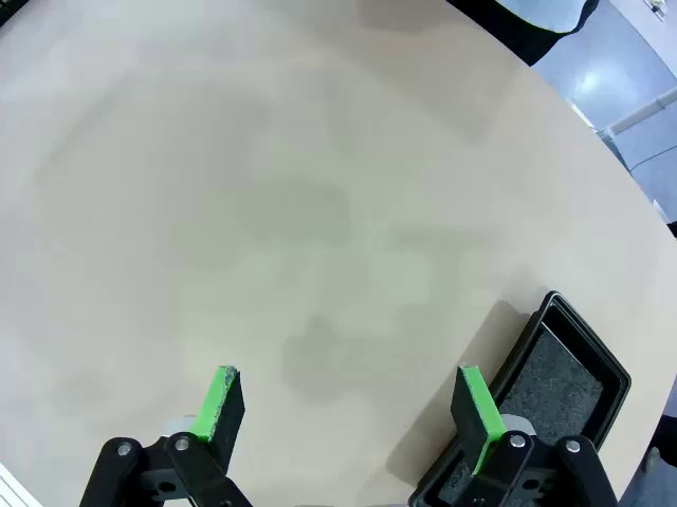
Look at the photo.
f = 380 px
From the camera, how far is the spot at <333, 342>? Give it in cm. The camera is 24.5 centimetres from the spot at <333, 342>.
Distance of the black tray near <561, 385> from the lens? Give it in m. I'd estimate 0.257 metres.
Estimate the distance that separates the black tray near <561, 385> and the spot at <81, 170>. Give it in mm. roughly 404 millimetres
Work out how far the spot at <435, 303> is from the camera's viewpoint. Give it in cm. Its depth is about 26.0 centimetres.
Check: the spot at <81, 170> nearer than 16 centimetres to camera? No.
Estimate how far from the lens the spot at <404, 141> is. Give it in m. About 0.273 metres from the camera.
